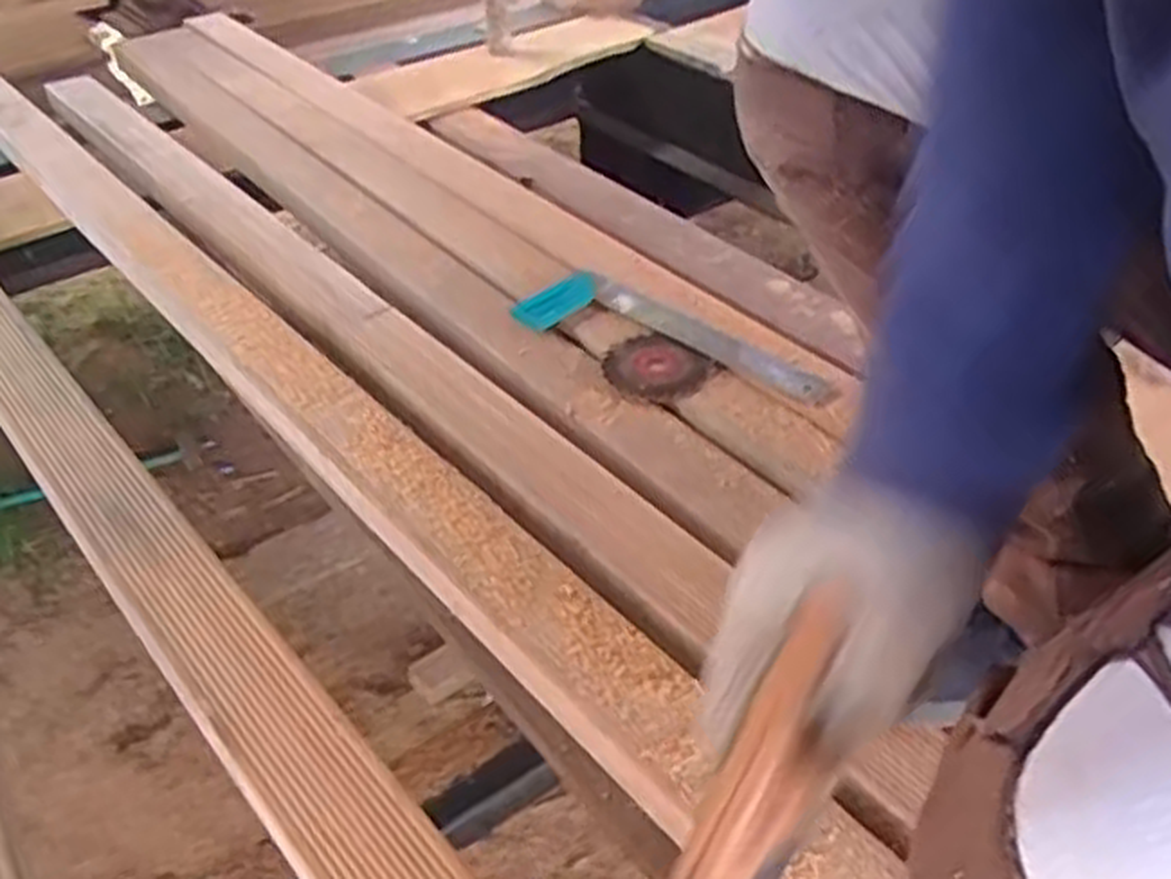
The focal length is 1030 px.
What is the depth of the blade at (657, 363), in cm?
92.9
